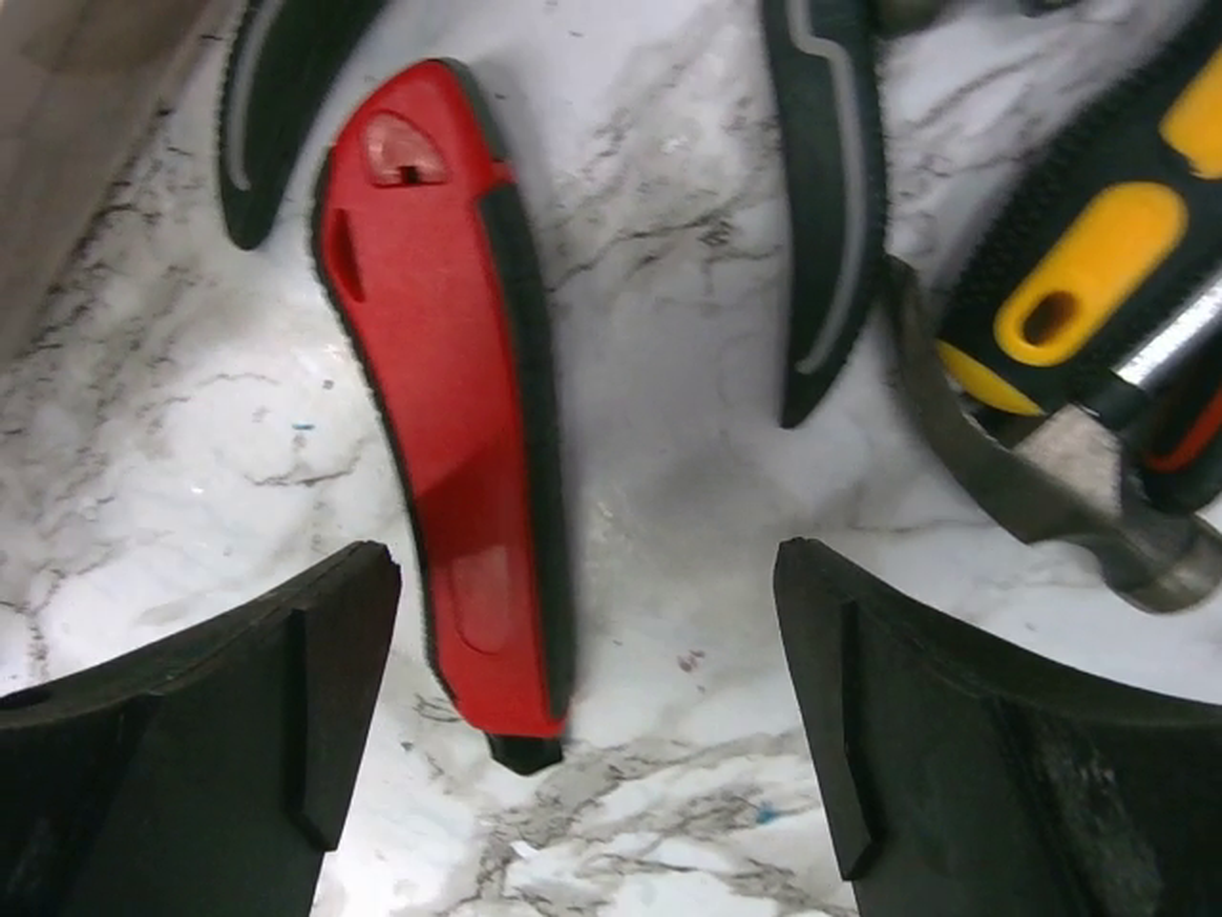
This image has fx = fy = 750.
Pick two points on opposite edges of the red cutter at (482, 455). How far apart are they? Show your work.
Actual span ≈ 13.7 cm
Edge pixels: (378, 89), (561, 730)
Apparent span = sqrt((561 - 378)^2 + (730 - 89)^2) = 667 px
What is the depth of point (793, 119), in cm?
12.3
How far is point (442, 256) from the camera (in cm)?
13.0
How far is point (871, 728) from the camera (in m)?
0.101
